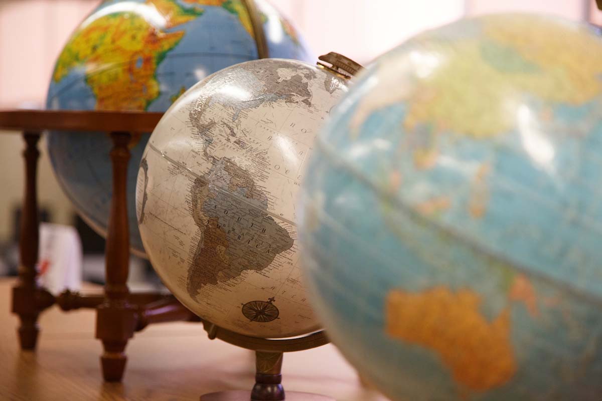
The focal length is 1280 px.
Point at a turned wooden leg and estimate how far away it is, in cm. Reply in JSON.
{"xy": [116, 269], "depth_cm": 167.1}
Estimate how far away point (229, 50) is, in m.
1.704
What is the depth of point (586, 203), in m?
1.017
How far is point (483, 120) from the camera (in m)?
1.028
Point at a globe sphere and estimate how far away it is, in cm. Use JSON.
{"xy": [235, 193], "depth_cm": 129.0}
